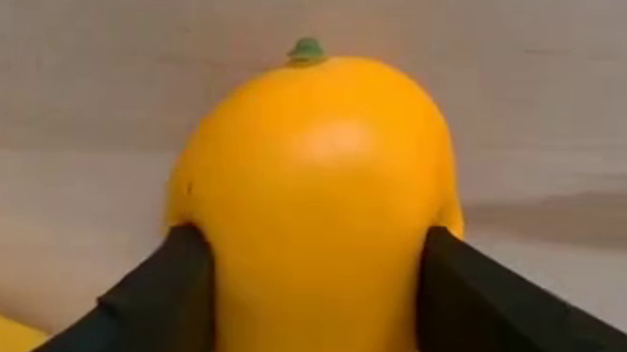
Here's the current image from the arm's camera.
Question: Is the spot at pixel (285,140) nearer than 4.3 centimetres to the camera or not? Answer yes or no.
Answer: No.

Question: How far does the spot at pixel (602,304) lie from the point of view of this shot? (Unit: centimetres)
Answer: Approximately 14.4 centimetres.

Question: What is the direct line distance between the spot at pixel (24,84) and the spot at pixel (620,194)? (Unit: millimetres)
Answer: Approximately 116 millimetres.

